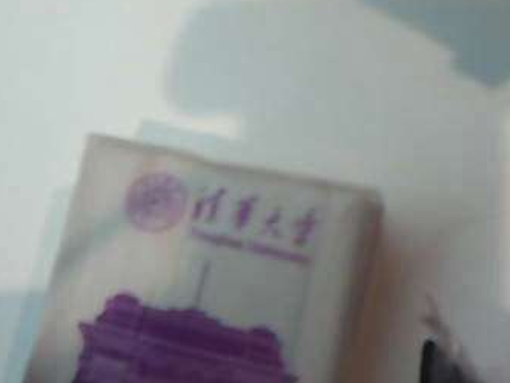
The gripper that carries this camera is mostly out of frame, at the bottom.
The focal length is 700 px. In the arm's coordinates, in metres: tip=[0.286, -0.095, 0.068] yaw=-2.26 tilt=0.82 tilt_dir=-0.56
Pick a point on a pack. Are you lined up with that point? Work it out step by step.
Pack: pixel (211, 320)
Spot straight below the gripper: (203, 363)
Error right in the image ≈ 0.000 m
Error up in the image ≈ 0.006 m
Image right, in the arm's axes = (cos(yaw), sin(yaw)) = (cos(-2.26), sin(-2.26)) = (-0.636, -0.772)
Image up, in the arm's axes = (-sin(yaw), cos(yaw)) = (0.772, -0.636)
Move = error right × image right + error up × image up = 0.000 × (-0.636, -0.772) + 0.006 × (0.772, -0.636) = (0.005, -0.004) m
Target = tip + move = (0.286, -0.095) + (0.005, -0.004) = (0.291, -0.099) m
Distance to move = √(0.005² + (-0.004)²) = 0.006 m
Lined up (within 0.02 m)? 0.006 < 0.02, so yes
